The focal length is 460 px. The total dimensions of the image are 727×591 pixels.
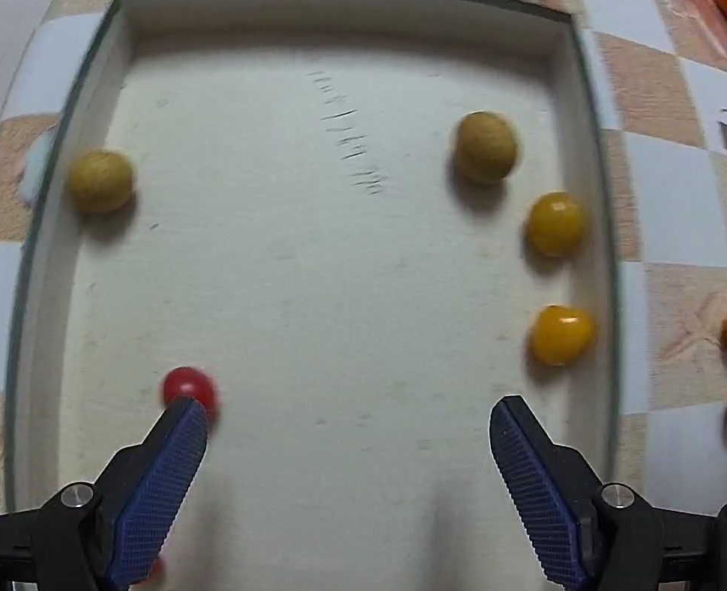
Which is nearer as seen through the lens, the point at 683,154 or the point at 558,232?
the point at 558,232

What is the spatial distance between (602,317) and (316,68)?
0.504ft

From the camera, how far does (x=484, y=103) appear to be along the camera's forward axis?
18.5 centimetres

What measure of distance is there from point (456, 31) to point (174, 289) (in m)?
0.166

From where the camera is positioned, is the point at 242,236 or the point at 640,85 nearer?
the point at 242,236

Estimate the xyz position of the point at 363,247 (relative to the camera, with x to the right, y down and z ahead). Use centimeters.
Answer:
(0.0, -1.8, 17.1)

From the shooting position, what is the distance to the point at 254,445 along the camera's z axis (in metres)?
0.157

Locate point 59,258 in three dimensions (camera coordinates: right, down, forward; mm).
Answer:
(-119, -14, 153)

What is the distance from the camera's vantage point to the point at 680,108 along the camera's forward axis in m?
0.197

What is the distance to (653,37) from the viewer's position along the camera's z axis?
205 mm

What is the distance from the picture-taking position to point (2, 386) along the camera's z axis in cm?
15.3

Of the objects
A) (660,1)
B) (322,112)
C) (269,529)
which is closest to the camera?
(269,529)

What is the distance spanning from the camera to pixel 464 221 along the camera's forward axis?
0.175 m

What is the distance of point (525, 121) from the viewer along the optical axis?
18.6cm

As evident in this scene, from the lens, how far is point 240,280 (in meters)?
0.166

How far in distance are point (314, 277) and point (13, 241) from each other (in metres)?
0.140

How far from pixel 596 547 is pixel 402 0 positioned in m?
0.201

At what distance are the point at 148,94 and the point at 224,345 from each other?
0.395 ft

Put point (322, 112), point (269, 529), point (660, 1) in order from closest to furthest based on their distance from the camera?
point (269, 529)
point (322, 112)
point (660, 1)

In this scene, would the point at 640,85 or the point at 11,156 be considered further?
the point at 640,85

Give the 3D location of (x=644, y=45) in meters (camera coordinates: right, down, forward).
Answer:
(0.165, -0.142, 0.203)

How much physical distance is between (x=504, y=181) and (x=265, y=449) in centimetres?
13.9

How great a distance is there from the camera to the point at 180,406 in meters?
0.106
